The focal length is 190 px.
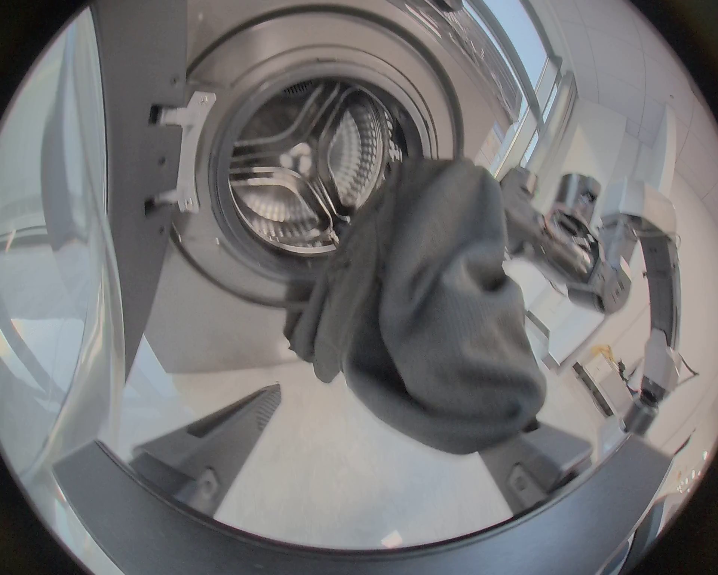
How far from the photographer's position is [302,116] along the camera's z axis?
0.364 meters

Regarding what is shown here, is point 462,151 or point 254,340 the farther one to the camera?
point 254,340

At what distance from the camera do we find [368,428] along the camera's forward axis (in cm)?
44.4

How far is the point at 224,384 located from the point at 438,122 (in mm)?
679

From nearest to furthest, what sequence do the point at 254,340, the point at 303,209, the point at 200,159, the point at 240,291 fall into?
the point at 200,159
the point at 240,291
the point at 254,340
the point at 303,209

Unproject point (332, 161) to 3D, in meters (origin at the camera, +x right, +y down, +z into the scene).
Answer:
(-0.075, -0.349, 0.480)

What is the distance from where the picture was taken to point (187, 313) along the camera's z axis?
0.254m

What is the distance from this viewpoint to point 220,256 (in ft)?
0.776

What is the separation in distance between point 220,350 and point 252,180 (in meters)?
0.409

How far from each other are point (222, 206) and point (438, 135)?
0.335m

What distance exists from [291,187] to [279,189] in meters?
0.034

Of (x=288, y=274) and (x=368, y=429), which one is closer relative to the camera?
(x=288, y=274)

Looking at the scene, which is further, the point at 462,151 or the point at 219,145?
the point at 462,151

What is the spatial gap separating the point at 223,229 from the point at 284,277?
0.121 meters

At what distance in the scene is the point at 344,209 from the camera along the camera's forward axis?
60.5cm

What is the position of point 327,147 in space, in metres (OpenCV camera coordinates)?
(-0.083, -0.366, 0.438)

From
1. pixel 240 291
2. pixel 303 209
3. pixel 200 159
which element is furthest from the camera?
pixel 303 209

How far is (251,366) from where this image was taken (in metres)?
0.426

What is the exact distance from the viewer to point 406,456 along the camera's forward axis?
40.7 cm

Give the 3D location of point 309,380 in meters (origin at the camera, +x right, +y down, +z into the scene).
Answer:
(-0.137, 0.257, 0.493)

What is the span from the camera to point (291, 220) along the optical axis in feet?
1.761

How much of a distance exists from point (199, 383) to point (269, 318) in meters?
0.266

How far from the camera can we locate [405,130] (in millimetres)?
245
